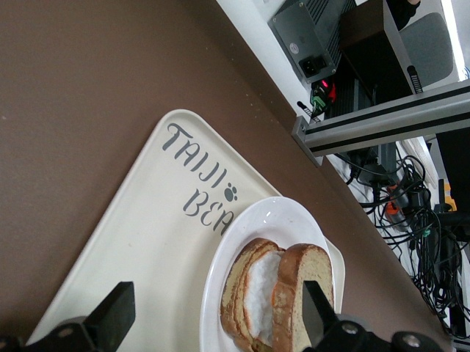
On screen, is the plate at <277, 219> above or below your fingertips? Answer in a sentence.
The plate at <277, 219> appears above the fingertips in the image.

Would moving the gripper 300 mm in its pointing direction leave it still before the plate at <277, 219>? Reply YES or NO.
NO

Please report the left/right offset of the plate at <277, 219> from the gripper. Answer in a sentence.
In the left-right direction, the plate at <277, 219> is displaced from the claw by 56 mm to the right.

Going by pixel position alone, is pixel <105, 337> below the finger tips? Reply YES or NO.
YES.

